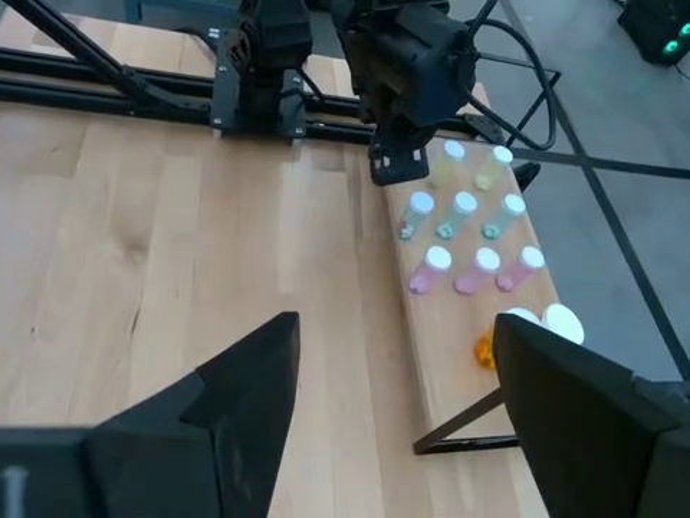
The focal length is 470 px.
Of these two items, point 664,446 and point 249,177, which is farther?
point 249,177

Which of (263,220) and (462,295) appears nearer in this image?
(462,295)

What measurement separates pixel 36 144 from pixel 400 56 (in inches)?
18.02

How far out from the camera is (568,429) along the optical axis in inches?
2.92

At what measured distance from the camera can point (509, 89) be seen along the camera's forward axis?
2.44 metres

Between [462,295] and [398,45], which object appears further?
[462,295]

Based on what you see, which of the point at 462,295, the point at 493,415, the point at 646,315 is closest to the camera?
the point at 493,415

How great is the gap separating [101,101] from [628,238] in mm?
2155

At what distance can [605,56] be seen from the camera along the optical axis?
2.95m

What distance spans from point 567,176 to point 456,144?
6.105 ft

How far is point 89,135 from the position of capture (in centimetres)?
57.7

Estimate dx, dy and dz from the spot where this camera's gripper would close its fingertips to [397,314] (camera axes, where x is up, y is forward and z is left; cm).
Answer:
(-4.7, 43.7, -5.0)

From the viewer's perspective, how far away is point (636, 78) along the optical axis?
9.526 ft

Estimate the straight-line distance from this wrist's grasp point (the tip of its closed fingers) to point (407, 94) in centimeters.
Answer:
28.5

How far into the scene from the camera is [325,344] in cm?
50.6

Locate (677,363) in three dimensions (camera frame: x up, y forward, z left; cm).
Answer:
(-39.5, 172.5, -126.3)

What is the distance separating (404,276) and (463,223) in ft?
0.32

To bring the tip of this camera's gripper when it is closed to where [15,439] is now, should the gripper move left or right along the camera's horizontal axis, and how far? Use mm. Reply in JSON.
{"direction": "left", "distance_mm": 37}

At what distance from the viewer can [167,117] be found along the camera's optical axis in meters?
0.61

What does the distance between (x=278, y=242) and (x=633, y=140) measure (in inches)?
103.64

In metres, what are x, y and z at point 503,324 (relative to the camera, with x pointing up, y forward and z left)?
(-0.014, 0.099, -0.034)

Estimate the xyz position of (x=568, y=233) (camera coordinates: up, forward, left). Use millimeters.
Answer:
(107, 1954, -953)

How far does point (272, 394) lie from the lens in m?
0.08

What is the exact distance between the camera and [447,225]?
0.55 m

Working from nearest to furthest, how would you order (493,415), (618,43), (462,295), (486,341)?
(493,415)
(486,341)
(462,295)
(618,43)

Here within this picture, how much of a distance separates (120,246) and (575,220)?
6.449ft

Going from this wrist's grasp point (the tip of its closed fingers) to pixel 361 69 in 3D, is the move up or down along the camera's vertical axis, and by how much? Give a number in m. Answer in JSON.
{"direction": "up", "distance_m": 0.187}
